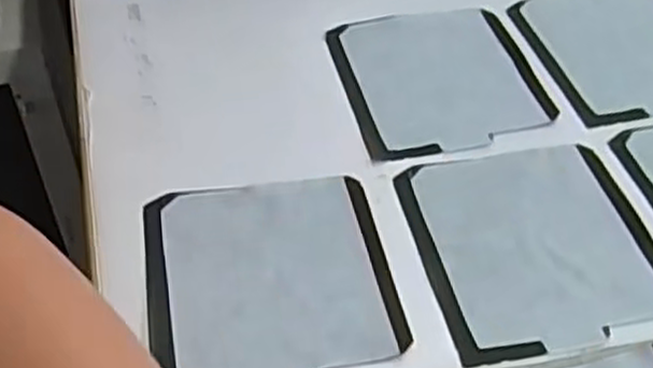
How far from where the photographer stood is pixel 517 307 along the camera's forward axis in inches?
16.68

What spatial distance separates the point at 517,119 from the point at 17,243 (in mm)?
313

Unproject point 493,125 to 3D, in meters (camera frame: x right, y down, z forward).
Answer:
(0.103, -0.036, 0.509)

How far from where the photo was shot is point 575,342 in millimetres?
410

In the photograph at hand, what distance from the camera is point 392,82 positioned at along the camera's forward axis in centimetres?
53.7

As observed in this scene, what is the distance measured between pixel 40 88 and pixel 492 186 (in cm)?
46.2

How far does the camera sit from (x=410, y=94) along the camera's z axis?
0.528 meters

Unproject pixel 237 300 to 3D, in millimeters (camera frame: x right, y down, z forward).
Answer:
(-46, 60, 418)

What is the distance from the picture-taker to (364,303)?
41.7 cm

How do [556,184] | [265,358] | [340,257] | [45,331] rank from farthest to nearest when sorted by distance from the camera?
1. [556,184]
2. [340,257]
3. [265,358]
4. [45,331]

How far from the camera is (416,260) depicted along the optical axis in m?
0.435

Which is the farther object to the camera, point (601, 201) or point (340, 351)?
point (601, 201)

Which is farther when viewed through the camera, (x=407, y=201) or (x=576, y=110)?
(x=576, y=110)

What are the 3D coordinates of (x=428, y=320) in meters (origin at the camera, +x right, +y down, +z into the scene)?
(0.051, 0.068, 0.411)

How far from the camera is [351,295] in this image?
0.421 metres

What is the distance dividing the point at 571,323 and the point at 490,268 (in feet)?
0.163

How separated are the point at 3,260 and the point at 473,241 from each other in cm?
24.5

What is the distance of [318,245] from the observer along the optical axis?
17.35 inches

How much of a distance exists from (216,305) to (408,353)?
0.327ft

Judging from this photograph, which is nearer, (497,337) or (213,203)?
(497,337)

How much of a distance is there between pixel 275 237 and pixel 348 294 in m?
0.055

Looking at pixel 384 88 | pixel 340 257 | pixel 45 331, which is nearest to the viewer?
pixel 45 331

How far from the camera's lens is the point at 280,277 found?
1.408 ft
